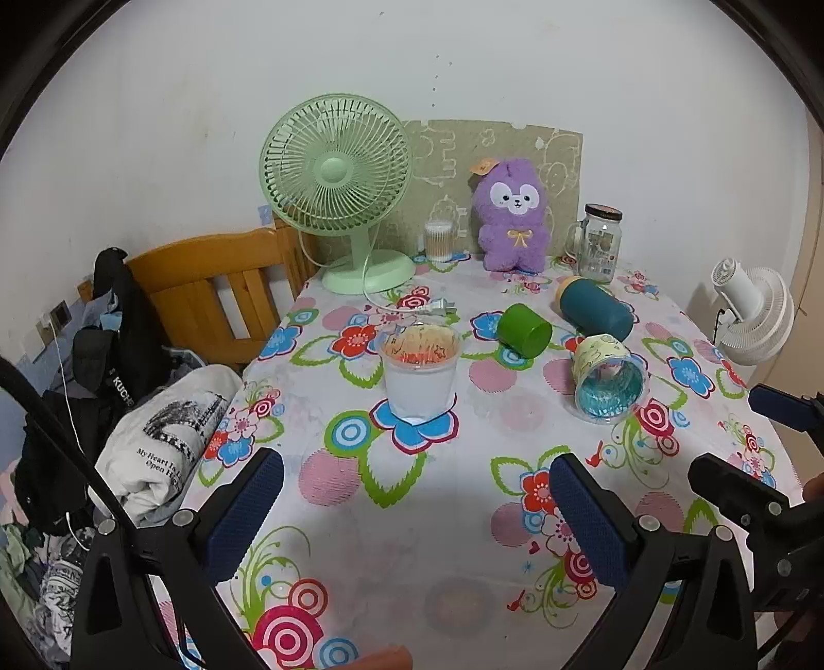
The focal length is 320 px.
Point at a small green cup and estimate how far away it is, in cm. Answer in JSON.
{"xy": [524, 330], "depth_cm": 33.9}
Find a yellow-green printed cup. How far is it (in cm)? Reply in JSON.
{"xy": [607, 378], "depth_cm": 31.4}
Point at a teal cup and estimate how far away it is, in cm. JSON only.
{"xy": [594, 307], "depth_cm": 36.3}
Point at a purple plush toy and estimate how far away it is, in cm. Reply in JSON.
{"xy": [512, 217], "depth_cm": 50.1}
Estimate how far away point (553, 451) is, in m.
0.258
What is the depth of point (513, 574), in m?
0.178
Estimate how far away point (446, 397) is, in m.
0.286
